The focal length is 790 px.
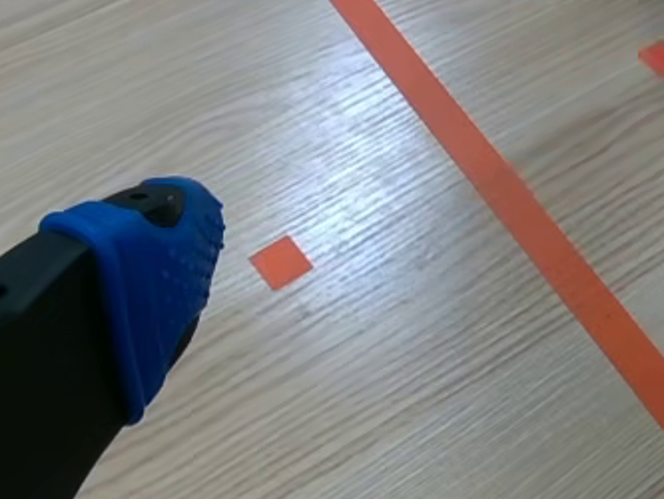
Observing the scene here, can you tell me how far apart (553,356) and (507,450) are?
43mm

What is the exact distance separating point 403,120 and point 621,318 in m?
0.133

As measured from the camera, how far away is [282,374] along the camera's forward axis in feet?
1.047

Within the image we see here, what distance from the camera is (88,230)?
9.5 centimetres

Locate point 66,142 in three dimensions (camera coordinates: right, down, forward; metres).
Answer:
(-0.123, -0.050, 0.369)

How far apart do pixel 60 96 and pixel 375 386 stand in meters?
0.206

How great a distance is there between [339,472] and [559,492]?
3.25 inches

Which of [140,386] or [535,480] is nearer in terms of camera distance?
[140,386]

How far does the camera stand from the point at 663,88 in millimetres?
372

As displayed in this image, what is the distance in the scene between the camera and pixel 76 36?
39.6cm

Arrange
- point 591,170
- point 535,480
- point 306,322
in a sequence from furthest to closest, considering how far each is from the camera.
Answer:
point 591,170, point 306,322, point 535,480

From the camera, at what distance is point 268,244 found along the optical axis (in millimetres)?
343

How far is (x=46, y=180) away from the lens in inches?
14.21

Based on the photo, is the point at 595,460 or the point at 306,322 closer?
the point at 595,460

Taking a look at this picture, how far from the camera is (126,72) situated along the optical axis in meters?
0.385

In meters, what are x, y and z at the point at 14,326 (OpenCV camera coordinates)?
(-0.032, 0.008, 0.083)

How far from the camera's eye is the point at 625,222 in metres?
0.342

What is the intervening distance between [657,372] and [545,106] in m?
0.135

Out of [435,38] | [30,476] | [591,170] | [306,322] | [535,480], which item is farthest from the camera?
[435,38]

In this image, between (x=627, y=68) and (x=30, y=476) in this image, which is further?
(x=627, y=68)

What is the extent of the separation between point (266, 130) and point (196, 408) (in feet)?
0.428

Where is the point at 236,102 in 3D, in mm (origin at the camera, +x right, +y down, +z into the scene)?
(-46, -71, 375)

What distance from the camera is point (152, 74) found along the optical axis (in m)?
0.385
